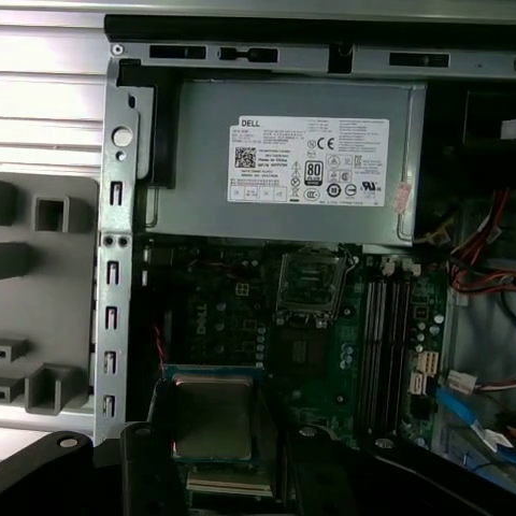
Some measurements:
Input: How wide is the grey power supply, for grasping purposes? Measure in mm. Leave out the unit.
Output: 78
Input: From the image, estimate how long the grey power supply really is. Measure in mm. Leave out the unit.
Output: 118
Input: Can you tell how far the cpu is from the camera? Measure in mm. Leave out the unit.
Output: 157
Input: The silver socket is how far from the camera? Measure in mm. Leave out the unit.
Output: 355
